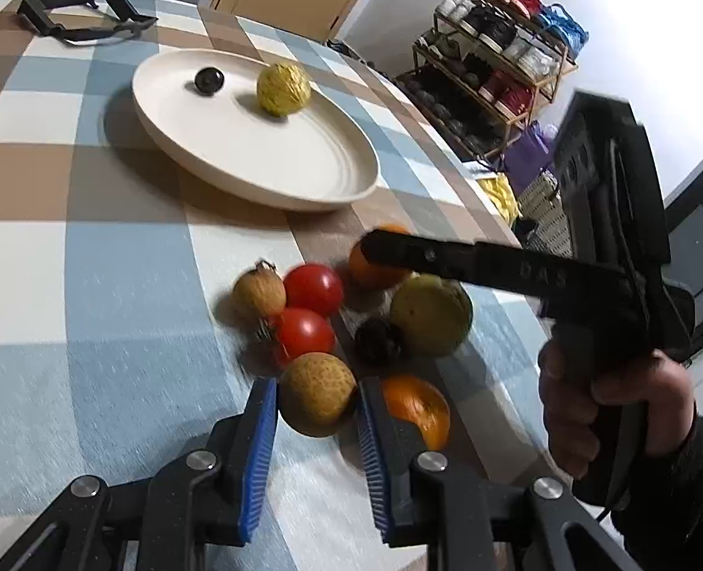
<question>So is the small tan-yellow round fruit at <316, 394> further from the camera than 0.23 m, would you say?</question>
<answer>no</answer>
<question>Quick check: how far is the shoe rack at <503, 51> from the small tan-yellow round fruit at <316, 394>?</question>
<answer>approximately 1.76 m</answer>
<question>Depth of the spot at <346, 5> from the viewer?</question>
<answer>approximately 2.15 m</answer>
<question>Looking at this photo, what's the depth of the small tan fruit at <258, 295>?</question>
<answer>approximately 0.16 m</answer>
